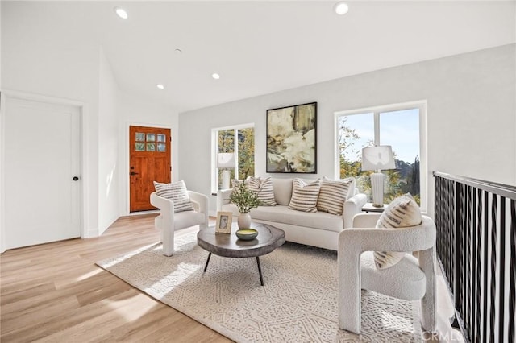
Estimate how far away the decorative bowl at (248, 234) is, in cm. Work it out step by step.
Edge pixels: (235, 235), (258, 233)
Real size ~ 21.4 cm
Apparent size = sqrt((258 - 235)**2 + (235 - 233)**2) = 23 px
Focal length ~ 250 px
Depth = focal length * real size / apparent size = 250 * 21.4 / 23 = 232.6 cm
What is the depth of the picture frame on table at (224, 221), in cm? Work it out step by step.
Edge pixels: (223, 211), (223, 233)
Real size ~ 24.5 cm
Apparent size = 233 - 211 = 22 px
Depth = focal length * real size / apparent size = 250 * 24.5 / 22 = 278.4 cm
